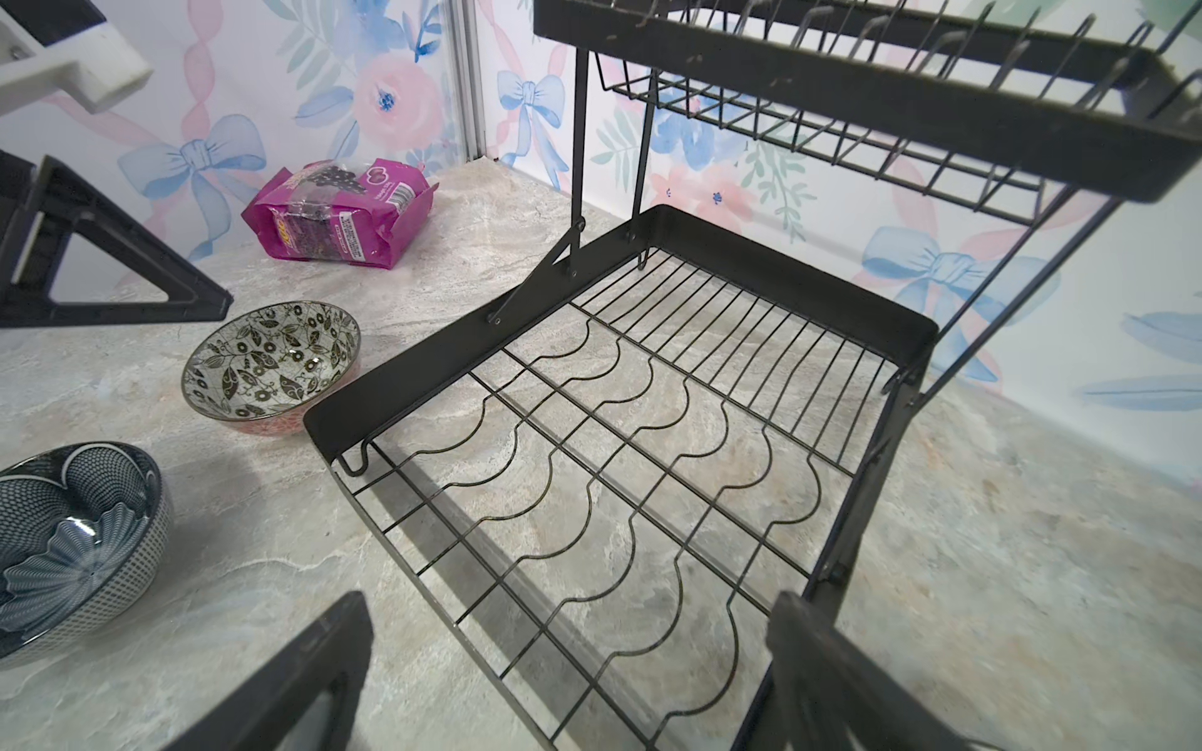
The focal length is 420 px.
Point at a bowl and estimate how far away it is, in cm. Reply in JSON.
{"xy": [85, 507], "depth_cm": 26.7}
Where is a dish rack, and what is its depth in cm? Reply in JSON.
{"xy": [620, 444], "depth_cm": 33.6}
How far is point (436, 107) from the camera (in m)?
0.680
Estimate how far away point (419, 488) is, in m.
0.308
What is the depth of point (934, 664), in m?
0.256
